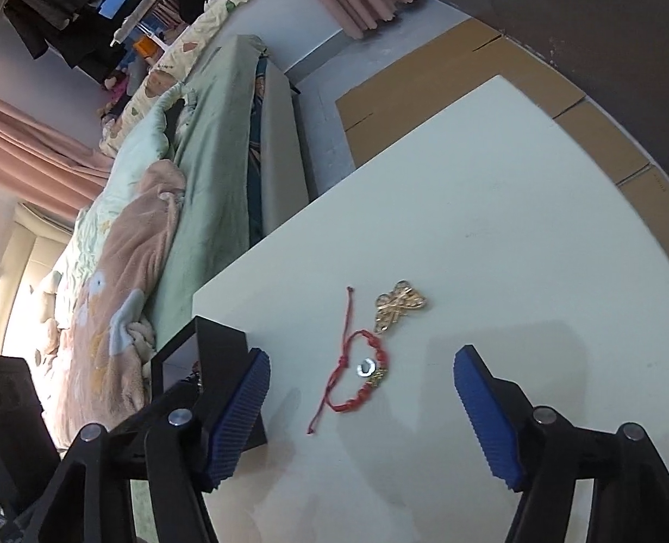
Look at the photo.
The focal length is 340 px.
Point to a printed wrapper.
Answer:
I don't see a printed wrapper.
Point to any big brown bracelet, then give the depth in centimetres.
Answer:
I can't find the big brown bracelet in this picture.
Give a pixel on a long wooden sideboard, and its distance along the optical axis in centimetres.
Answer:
I don't see the long wooden sideboard anywhere in the frame.
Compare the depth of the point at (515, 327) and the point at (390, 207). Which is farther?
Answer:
Of the point at (515, 327) and the point at (390, 207), the more remote from the camera is the point at (390, 207).
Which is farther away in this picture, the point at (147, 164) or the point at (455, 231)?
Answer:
As for the point at (147, 164) and the point at (455, 231), the farther away is the point at (147, 164).
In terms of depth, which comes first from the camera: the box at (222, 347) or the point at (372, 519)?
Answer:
Between the box at (222, 347) and the point at (372, 519), the lens is nearest to the point at (372, 519).
